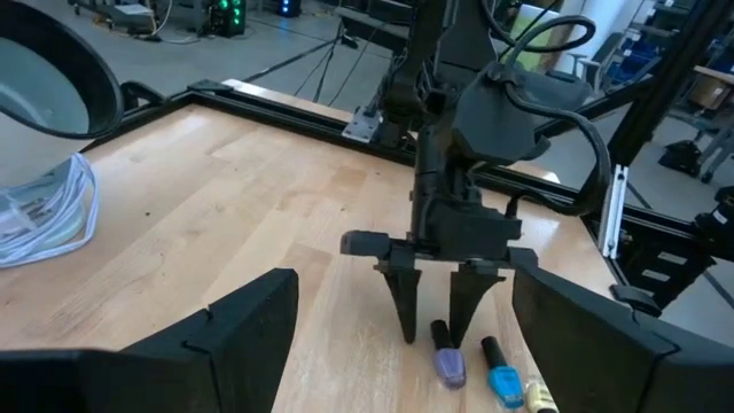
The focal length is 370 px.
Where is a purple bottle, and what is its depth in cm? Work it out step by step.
Location: (447, 357)
Edge pixels: (442, 320), (453, 388)
Apparent span = √((453 − 442)² + (388 − 320)²) = 69 px
Real span ≈ 6.1 cm
Distance = focal length × real span / apparent span = 370 × 6.1 / 69 = 32.7 cm
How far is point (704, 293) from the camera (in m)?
2.205
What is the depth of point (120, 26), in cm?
353.4
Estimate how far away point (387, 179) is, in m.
0.592
